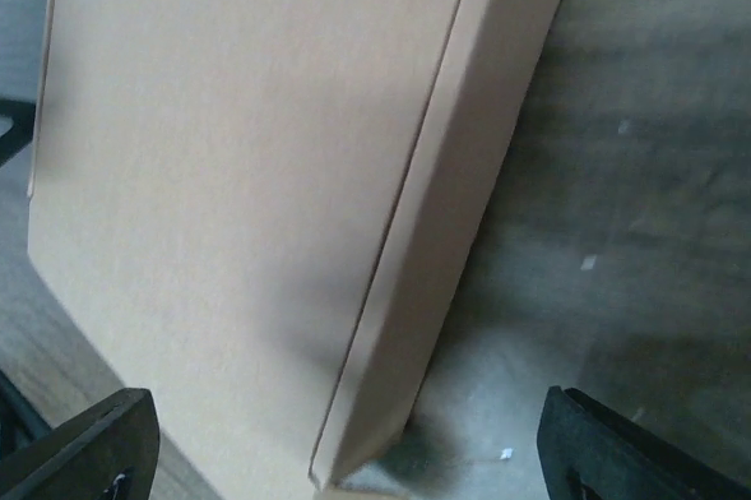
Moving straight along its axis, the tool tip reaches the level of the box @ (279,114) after 4.4 cm.
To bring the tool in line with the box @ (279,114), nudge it left.
